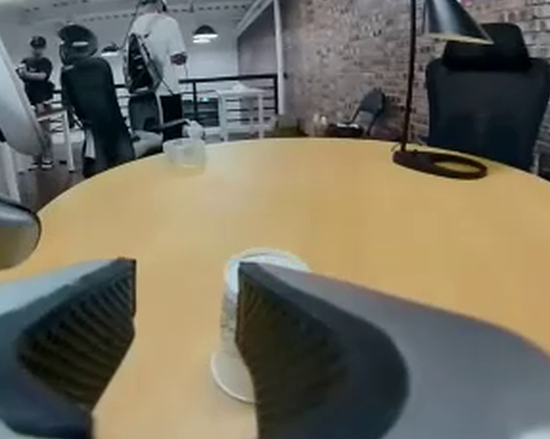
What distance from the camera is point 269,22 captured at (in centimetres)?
407.2

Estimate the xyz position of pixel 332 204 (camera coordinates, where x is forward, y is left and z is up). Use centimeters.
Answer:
(50.9, -9.6, 2.4)

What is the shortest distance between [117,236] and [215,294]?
0.178 m

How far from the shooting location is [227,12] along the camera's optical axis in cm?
385.5

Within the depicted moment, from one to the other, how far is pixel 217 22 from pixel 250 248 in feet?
15.769

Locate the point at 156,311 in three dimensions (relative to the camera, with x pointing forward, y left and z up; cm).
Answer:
(27.2, 10.8, -9.4)

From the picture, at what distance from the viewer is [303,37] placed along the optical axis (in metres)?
3.590

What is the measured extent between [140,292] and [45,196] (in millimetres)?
2693

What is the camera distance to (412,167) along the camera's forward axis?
0.664 m

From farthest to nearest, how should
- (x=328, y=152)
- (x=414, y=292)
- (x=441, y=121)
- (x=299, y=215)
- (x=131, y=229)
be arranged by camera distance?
(x=441, y=121)
(x=328, y=152)
(x=299, y=215)
(x=131, y=229)
(x=414, y=292)

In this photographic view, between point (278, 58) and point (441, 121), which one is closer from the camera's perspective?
point (441, 121)

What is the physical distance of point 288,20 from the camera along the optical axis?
3.925 meters

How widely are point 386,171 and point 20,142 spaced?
34.46 inches

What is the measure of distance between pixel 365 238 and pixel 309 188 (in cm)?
18.9

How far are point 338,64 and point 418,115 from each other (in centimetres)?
133.6

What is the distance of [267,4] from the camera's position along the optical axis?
389.3 centimetres

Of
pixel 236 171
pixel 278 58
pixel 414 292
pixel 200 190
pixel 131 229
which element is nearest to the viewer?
pixel 414 292

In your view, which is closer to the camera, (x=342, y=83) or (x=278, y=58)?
(x=342, y=83)

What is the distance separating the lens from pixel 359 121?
2578 mm

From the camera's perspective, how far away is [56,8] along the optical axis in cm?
280.3

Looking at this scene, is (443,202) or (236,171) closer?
(443,202)

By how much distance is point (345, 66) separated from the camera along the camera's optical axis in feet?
9.266

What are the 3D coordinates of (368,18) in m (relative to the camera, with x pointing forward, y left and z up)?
(2.237, -0.961, 1.697)
